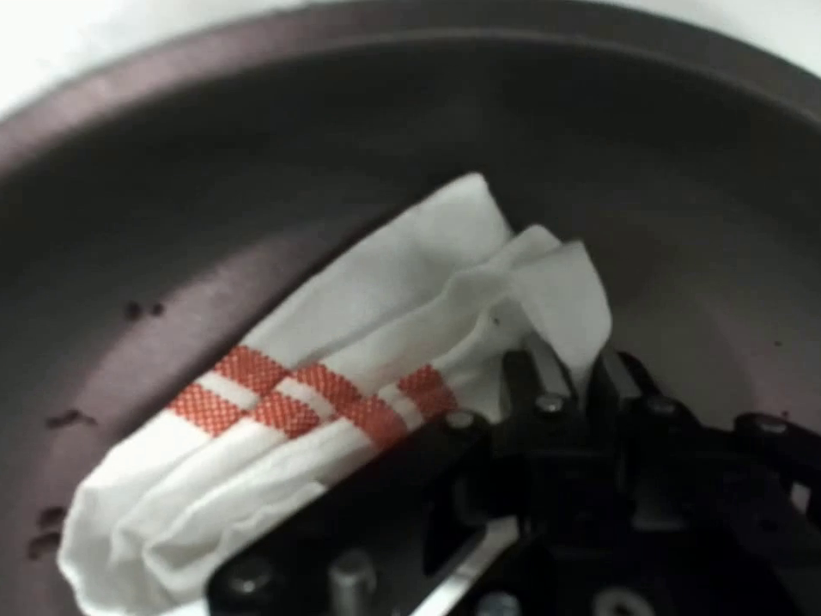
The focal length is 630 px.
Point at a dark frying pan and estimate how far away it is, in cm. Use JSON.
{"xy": [186, 179], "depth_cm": 13.6}
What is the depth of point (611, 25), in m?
0.110
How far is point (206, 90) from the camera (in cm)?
10.6
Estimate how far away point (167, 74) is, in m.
0.099
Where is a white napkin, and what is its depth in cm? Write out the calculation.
Pixel: (374, 355)
Edge pixels: (58, 562), (581, 245)
Size in the image = sqrt((581 - 58)^2 + (562 - 245)^2) = 612 px
Real size ≈ 15.4 cm
Depth = focal length * real size / size in the image = 630 * 15.4 / 612 = 15.9 cm
